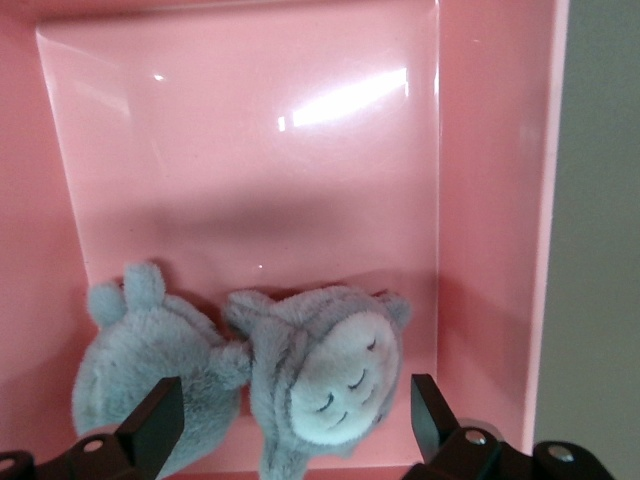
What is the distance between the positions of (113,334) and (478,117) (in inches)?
8.08

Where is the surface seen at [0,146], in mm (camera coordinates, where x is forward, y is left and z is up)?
(191, 160, 47)

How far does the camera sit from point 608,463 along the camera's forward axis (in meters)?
0.269

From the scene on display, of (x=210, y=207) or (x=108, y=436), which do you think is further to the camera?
(x=210, y=207)

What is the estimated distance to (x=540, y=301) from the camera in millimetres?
128

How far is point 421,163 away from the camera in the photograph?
22.1 centimetres

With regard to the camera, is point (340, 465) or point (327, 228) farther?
point (340, 465)

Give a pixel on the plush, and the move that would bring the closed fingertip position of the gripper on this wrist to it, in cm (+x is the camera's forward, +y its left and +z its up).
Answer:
(320, 385), offset (1.9, -1.0, -0.9)

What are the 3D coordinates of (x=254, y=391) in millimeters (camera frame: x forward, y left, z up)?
(200, 35, -78)

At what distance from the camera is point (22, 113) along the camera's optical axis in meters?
0.203

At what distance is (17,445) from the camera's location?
194 mm

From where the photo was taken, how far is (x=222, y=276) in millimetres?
242

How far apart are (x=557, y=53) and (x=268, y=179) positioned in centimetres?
15.3

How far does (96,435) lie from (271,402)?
9.3 centimetres

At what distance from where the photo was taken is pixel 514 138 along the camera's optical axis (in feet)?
0.446

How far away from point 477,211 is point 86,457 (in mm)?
165

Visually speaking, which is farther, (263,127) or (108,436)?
(263,127)

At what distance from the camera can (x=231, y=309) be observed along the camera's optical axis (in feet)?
0.751
